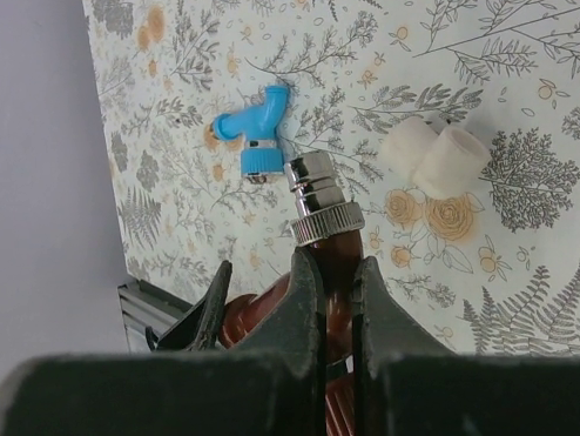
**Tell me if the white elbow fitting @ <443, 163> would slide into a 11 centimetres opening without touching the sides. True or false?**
True

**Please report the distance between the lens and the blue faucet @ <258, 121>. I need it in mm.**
Looks like 403 millimetres.

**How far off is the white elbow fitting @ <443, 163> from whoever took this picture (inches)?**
It's about 10.8 inches away.

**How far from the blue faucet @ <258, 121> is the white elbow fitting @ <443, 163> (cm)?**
~19.4 centimetres

